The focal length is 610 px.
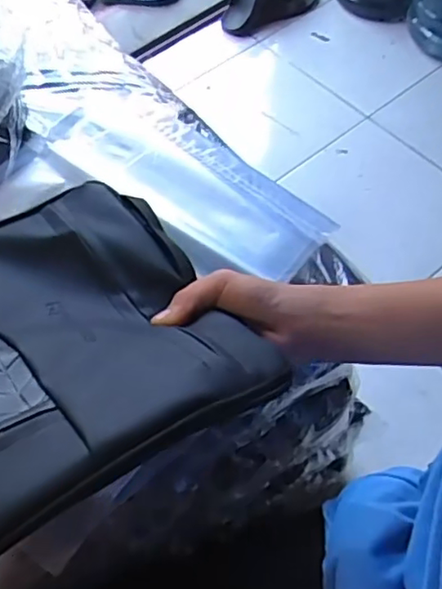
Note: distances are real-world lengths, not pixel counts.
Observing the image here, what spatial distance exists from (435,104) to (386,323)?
129.1 centimetres

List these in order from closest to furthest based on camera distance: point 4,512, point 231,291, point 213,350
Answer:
point 4,512
point 213,350
point 231,291

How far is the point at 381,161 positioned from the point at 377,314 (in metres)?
1.108

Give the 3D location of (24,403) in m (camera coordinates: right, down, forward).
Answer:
(-0.110, 0.061, 0.342)

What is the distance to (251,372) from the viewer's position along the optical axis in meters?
0.363

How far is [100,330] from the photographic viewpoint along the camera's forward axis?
0.410 metres

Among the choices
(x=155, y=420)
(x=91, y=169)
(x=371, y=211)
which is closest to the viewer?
(x=155, y=420)

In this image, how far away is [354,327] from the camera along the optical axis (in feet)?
1.439

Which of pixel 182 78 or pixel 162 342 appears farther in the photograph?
pixel 182 78

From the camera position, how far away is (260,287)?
435 millimetres

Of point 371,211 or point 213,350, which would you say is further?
point 371,211

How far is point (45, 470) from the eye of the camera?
30.0cm

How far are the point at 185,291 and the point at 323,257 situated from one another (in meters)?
0.228

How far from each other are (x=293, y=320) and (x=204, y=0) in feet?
5.408

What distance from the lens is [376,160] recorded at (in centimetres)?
145.9

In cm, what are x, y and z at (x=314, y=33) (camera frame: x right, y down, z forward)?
(26.4, -73.3, 167.0)

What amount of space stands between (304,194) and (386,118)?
1.087ft

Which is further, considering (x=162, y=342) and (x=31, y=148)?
(x=31, y=148)

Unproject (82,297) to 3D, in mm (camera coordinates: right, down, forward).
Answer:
(-101, 2, 440)

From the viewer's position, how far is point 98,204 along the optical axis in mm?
492

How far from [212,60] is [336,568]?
147.3 cm

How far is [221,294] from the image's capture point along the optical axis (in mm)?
434

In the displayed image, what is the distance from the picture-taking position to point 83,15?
33.91 inches
